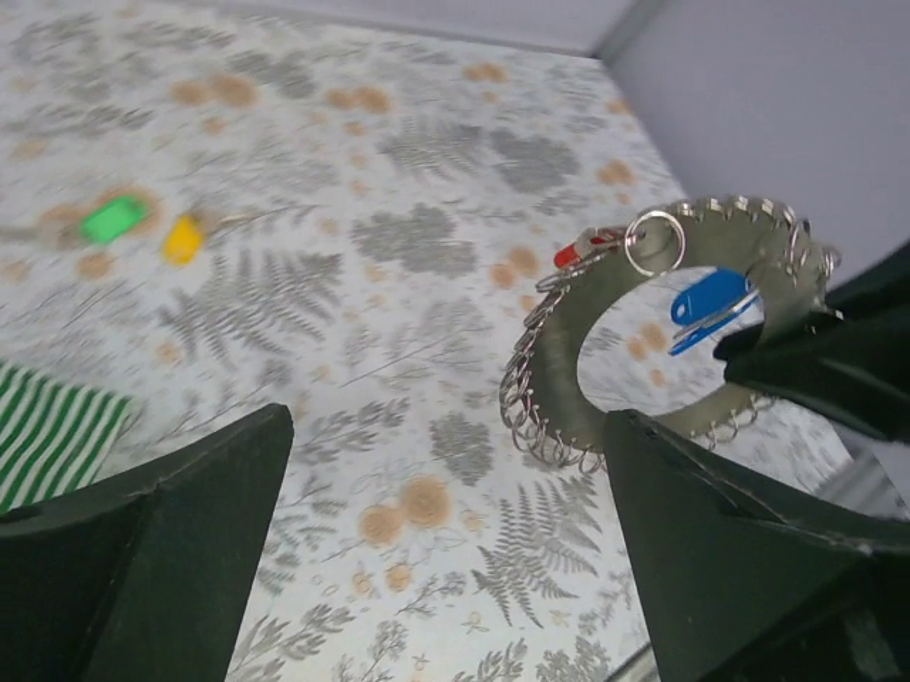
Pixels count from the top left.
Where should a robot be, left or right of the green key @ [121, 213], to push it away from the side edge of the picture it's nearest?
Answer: left
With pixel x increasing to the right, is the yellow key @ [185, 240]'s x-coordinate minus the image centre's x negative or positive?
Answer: negative
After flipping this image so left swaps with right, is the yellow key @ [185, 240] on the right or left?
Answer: right
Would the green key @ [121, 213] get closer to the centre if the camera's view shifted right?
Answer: no
